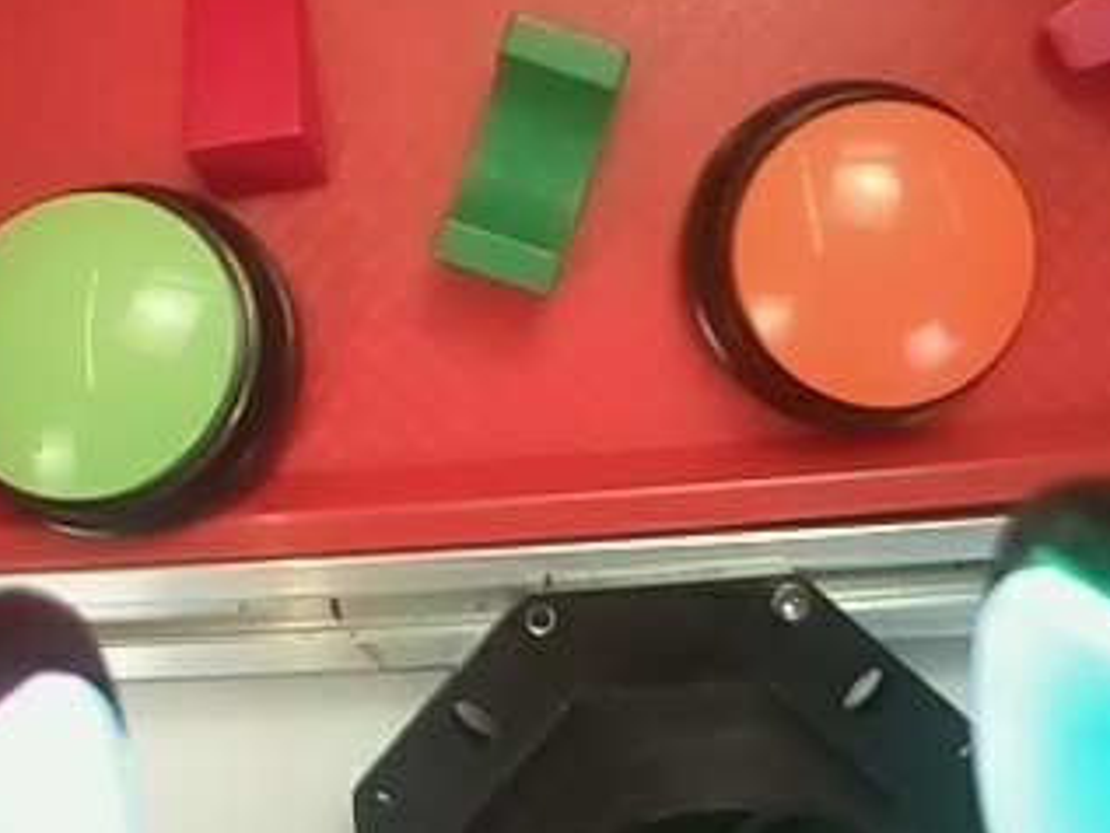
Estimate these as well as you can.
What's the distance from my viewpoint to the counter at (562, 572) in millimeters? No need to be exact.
Looks like 296 mm.
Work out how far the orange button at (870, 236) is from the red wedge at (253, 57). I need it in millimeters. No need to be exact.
Just about 157 mm.
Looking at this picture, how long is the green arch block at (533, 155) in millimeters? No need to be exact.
around 64 mm
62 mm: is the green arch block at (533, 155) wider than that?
No.
